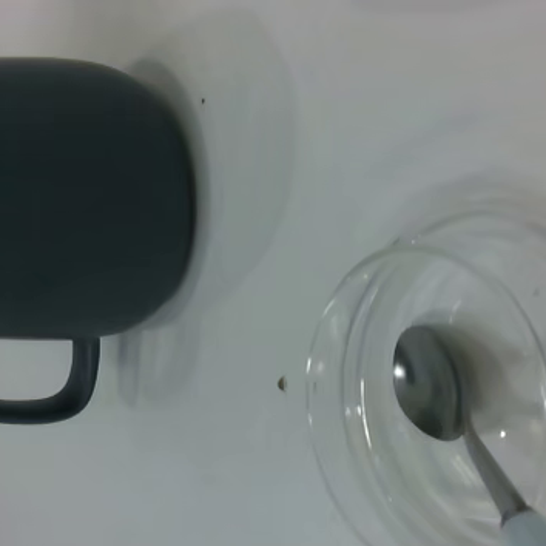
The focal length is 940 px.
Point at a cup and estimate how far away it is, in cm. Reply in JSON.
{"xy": [26, 184], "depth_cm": 27.1}
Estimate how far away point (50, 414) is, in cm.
34.0
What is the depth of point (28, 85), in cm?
28.3
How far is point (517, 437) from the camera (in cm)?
20.8
